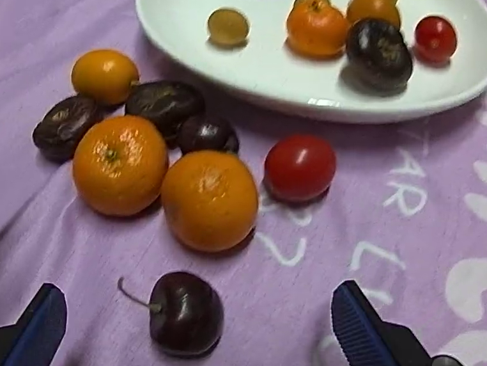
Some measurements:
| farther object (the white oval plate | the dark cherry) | white oval plate |
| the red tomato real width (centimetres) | 3.2 |
